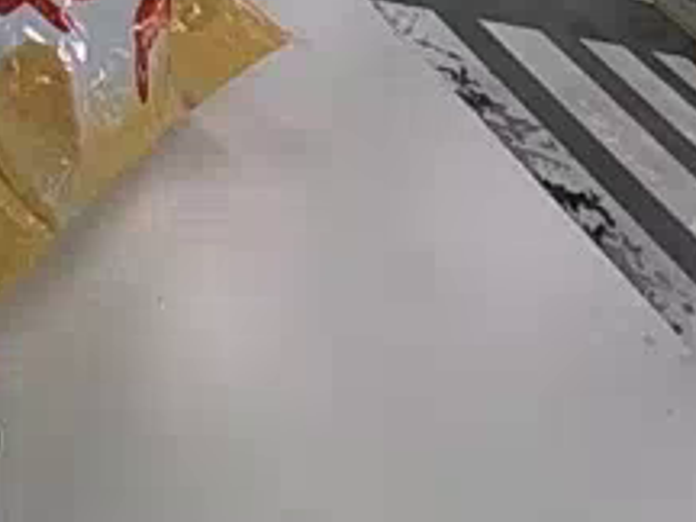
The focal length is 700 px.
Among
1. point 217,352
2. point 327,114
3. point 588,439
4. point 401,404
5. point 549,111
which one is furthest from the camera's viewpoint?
point 549,111

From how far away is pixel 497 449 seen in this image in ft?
0.95

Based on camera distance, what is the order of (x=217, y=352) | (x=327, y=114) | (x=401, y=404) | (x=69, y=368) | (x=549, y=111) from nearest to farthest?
(x=69, y=368)
(x=217, y=352)
(x=401, y=404)
(x=327, y=114)
(x=549, y=111)

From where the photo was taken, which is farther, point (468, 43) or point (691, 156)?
point (691, 156)

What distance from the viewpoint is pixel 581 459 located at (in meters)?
0.31

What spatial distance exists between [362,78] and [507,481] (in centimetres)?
26.9

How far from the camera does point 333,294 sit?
29.9 centimetres

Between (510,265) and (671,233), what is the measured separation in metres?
2.53

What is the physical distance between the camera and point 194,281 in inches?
10.36

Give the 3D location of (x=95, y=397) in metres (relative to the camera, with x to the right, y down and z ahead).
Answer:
(-0.078, 0.042, 0.209)

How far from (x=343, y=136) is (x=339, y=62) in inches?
3.35

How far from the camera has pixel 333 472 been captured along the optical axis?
0.24 m

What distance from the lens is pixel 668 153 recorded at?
131.26 inches

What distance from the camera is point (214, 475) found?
214mm

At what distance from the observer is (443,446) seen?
274mm

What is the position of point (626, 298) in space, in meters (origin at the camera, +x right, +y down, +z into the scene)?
(0.160, 0.021, 0.433)

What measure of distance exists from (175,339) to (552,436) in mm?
168

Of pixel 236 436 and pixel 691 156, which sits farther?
pixel 691 156

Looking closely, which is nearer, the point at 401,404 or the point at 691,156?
the point at 401,404

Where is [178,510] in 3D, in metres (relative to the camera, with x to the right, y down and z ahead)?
(-0.049, 0.072, 0.201)

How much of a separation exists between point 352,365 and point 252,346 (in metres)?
0.04

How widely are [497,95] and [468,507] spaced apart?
2.65 metres

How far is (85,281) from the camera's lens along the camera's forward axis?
0.23 m
